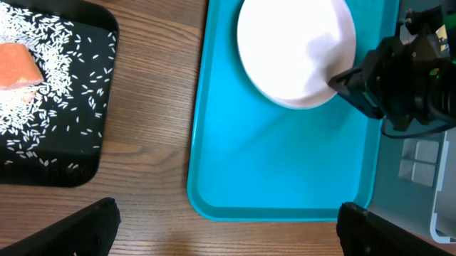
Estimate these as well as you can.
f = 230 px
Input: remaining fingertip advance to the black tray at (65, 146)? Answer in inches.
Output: 6.0 inches ahead.
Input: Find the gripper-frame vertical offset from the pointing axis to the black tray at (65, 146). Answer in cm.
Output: Move the gripper 6.0 centimeters down.
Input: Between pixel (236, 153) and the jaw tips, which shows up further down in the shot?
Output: In the shot, the jaw tips appear further down.
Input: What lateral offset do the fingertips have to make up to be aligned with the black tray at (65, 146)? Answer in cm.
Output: 18.4 centimeters left, approximately.
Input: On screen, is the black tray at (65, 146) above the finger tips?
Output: Yes.
